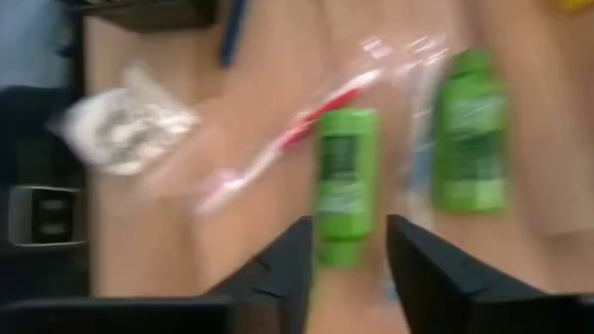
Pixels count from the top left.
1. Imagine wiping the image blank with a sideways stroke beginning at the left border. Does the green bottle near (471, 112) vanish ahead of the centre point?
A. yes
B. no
B.
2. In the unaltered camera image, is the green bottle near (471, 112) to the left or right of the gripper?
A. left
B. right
B.
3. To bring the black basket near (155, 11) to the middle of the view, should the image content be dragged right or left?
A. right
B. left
A.
